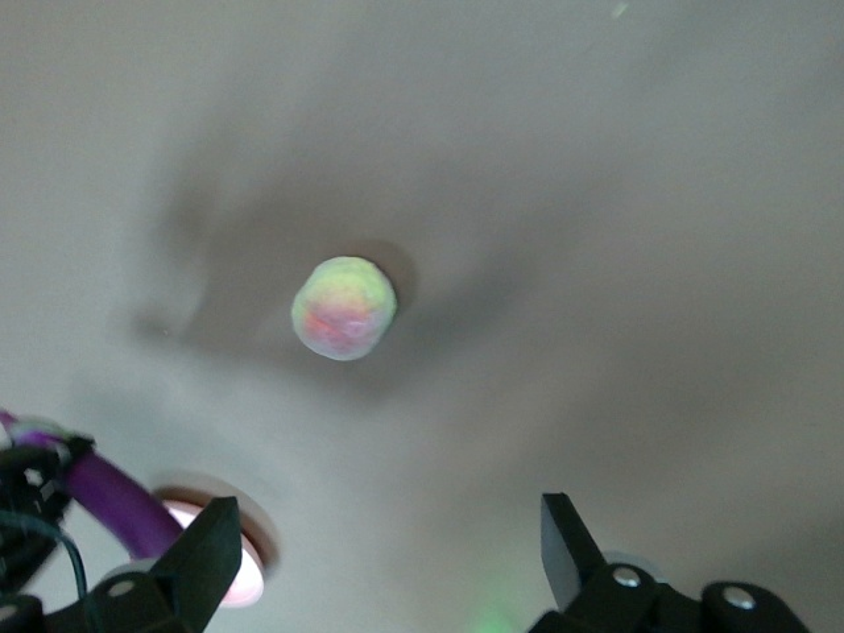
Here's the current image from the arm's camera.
Looking from the camera, should the label 'the eggplant is on the left of the peach' be rejected? -> no
Suppose the image is rotated 180 degrees. Which of the peach or the eggplant would end up nearer the top edge? -> the eggplant
If the image were rotated 90 degrees counterclockwise, would the eggplant be above or below the peach? -> below
If the image is read out row by row starting from the top, is the peach reached before the eggplant? -> yes
